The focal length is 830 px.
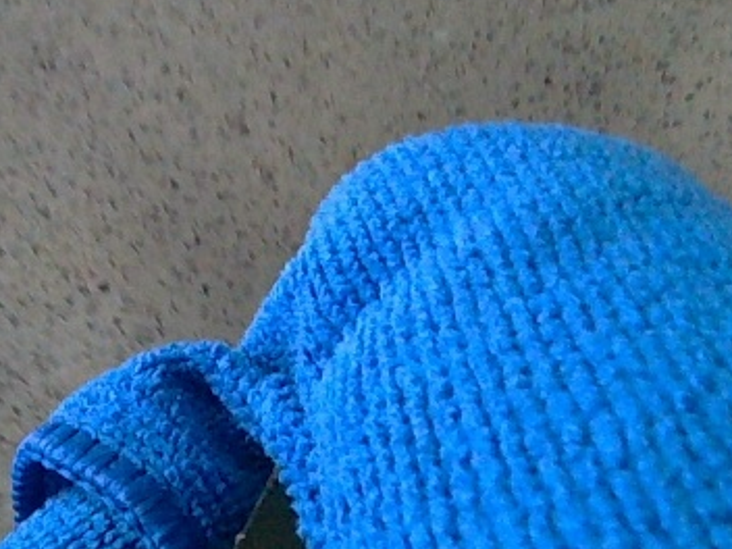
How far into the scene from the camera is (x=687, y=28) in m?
0.250

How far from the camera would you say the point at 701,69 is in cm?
24.8

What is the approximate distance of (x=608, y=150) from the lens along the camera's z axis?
3.72 inches

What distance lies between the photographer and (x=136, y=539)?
8.3 centimetres

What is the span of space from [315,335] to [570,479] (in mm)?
31

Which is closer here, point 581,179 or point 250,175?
point 581,179

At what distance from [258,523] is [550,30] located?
0.683 feet

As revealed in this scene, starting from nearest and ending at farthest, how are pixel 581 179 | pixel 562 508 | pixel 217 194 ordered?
pixel 562 508 → pixel 581 179 → pixel 217 194

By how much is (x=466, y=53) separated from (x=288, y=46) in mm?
51

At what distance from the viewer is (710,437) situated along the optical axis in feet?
0.218

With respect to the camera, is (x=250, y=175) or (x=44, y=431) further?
(x=250, y=175)

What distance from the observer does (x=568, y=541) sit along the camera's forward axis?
62 mm

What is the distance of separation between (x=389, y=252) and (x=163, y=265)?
0.146m

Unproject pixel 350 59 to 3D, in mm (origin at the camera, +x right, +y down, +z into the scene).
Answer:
(-5, -62, 239)

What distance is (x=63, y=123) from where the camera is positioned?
226mm

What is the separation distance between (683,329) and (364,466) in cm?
3.0

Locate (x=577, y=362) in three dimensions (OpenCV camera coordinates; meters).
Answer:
(0.017, 0.007, 0.069)

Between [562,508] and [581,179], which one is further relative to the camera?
[581,179]

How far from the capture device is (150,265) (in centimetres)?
22.0

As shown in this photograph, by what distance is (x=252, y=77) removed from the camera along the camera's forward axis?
0.770 ft

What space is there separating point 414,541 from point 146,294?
0.167m

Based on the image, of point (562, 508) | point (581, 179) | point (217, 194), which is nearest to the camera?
point (562, 508)

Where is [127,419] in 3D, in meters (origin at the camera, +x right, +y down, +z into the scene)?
(-0.026, 0.016, 0.089)
